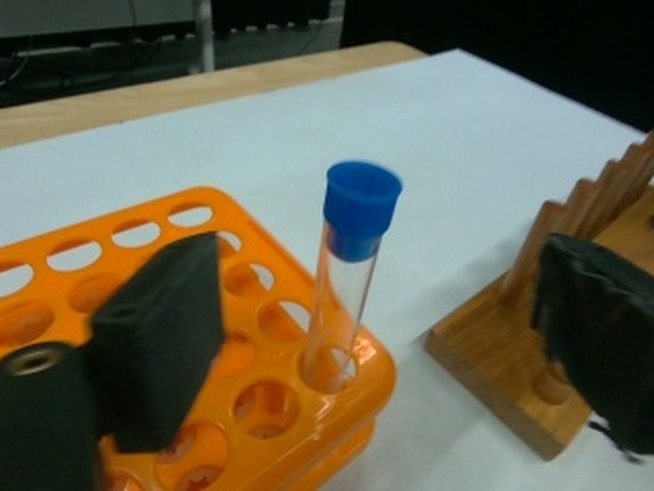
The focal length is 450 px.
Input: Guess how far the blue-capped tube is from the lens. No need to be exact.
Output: 11 centimetres
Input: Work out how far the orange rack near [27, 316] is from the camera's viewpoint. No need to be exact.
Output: 14 centimetres
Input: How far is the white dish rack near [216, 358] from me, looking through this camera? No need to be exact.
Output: not in this picture
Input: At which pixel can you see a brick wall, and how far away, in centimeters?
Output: can't see any brick wall
